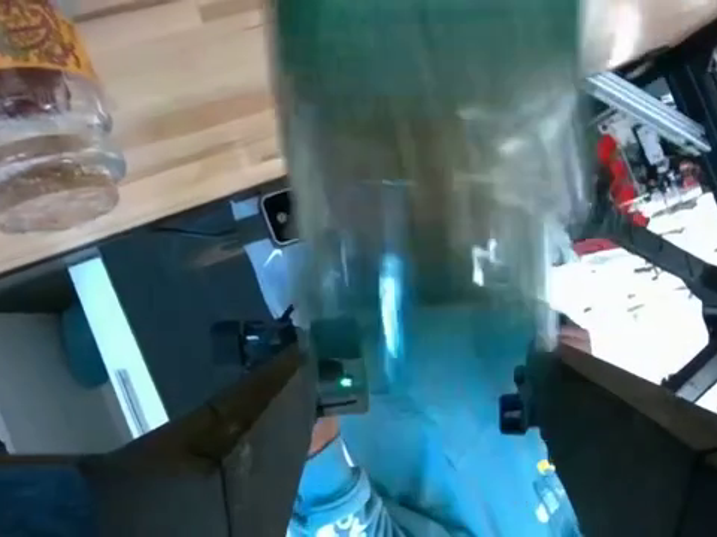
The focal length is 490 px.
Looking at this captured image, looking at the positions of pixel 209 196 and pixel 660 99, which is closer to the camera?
pixel 209 196

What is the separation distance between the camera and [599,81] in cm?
46.8

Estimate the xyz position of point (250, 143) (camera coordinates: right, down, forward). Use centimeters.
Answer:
(-7.3, -8.4, 33.1)

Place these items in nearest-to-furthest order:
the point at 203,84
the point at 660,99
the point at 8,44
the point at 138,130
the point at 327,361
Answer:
the point at 327,361 → the point at 8,44 → the point at 203,84 → the point at 138,130 → the point at 660,99

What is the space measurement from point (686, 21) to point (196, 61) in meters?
0.437

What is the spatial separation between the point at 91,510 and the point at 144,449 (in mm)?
24

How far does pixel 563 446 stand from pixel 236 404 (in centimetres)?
5.9

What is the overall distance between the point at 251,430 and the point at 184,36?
17.5 centimetres

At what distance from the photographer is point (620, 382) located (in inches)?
3.03

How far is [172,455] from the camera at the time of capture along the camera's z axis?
57mm

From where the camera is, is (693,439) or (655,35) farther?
(655,35)

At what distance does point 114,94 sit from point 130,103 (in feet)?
0.040

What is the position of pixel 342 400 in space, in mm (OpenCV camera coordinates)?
(-3, 27, 99)

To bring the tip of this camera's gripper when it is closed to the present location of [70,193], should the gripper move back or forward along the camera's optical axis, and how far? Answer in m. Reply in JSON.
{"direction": "forward", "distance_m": 0.024}

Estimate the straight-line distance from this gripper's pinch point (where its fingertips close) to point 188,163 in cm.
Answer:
26.4

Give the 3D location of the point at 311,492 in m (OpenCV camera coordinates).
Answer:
(-0.031, 0.150, 0.322)

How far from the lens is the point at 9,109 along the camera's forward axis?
11.8cm

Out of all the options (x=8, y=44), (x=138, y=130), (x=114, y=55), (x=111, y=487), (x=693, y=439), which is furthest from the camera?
(x=138, y=130)

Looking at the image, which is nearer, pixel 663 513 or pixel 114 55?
pixel 663 513

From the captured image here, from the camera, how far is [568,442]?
8.5cm

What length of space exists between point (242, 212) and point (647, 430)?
38.7 cm

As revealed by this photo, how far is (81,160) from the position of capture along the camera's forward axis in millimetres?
128

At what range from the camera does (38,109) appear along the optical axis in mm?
120

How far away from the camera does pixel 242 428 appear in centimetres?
6.4

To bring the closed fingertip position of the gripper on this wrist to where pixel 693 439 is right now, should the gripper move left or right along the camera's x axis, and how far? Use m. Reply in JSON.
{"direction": "right", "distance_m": 0.029}

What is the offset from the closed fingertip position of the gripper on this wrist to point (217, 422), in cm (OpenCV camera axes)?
(-3.3, 0.1, -4.2)

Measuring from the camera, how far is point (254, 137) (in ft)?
1.065
